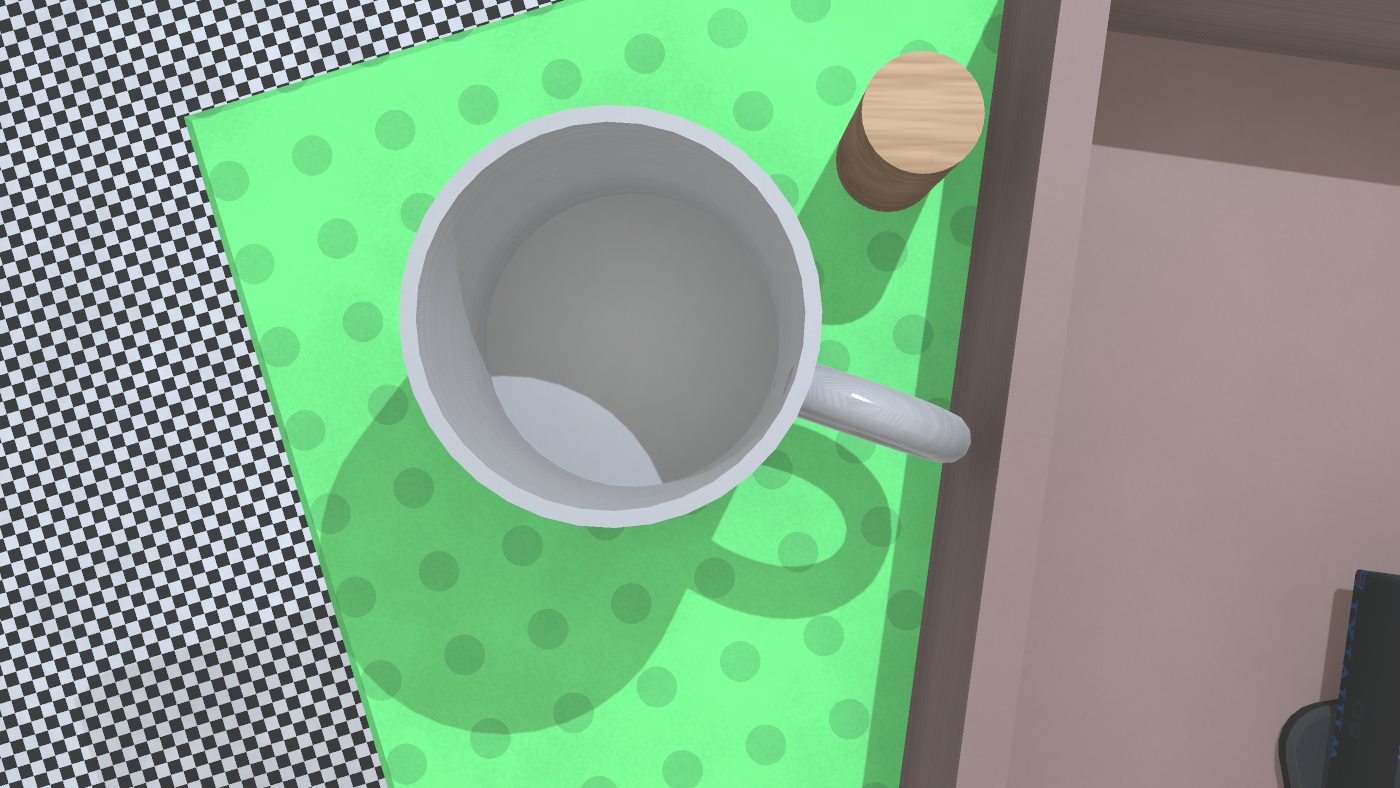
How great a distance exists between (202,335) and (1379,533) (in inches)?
35.98

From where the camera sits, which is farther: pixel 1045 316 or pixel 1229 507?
pixel 1229 507

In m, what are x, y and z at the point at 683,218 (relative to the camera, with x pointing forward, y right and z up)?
(0.399, -0.004, 0.041)

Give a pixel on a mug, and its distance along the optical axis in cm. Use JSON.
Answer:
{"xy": [627, 322], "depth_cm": 39.9}

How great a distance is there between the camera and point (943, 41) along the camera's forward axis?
0.404m

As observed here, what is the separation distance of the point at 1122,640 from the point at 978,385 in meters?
0.079

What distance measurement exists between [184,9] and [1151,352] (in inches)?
36.48

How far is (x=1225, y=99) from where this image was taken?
40.1 centimetres

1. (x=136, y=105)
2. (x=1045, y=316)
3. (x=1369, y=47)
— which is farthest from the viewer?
(x=136, y=105)

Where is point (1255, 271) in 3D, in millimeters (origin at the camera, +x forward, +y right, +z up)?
(400, 131, 29)

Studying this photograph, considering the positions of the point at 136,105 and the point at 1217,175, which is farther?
the point at 136,105

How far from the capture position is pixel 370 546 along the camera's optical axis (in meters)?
0.403

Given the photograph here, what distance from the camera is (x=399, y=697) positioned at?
0.402 meters

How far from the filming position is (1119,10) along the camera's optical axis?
1.252 feet

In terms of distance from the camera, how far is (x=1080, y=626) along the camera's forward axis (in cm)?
39.9

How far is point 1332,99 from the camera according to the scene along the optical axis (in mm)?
401

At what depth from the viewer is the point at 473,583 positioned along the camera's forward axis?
402 millimetres

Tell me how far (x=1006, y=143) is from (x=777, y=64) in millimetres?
63
